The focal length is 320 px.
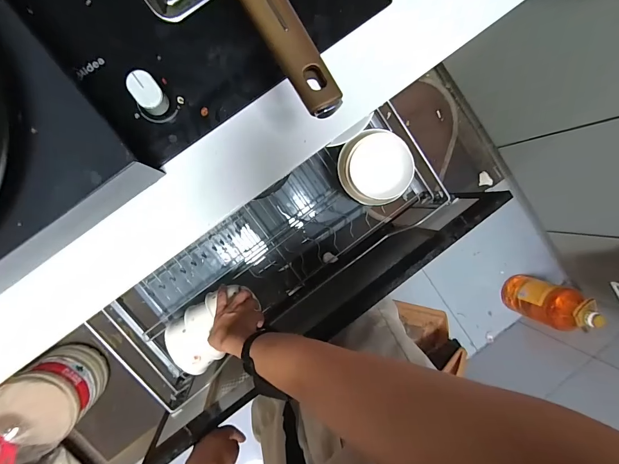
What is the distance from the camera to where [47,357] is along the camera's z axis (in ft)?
3.240

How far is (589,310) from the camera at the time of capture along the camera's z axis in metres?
1.051

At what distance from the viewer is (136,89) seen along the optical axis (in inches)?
14.24

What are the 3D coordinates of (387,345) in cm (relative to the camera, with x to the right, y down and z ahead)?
(13.9, 20.2, 57.1)

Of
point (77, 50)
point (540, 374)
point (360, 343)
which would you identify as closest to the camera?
point (77, 50)

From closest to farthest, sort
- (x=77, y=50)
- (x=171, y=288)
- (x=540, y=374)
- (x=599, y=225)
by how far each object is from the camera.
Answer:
(x=77, y=50)
(x=171, y=288)
(x=599, y=225)
(x=540, y=374)

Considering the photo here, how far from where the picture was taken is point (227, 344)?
0.513 m

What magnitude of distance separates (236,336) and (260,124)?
0.337 meters

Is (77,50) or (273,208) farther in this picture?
(273,208)

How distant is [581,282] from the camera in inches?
47.08

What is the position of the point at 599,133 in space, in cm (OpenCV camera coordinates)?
(77.9, -26.5, 86.0)

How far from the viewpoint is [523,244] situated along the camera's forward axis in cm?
131.0

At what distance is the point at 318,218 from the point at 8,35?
581 millimetres

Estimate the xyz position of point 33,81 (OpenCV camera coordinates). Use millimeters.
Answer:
(-260, -142, 302)

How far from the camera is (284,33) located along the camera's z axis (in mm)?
255

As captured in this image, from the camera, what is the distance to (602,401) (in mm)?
1084

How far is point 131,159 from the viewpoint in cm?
33.0

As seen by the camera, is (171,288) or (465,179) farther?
(465,179)

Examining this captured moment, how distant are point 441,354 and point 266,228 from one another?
32.15 inches

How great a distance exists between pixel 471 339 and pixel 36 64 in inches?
60.77

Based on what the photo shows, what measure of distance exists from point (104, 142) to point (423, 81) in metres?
1.207

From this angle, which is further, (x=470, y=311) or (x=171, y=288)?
(x=470, y=311)

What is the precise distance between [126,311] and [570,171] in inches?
51.60
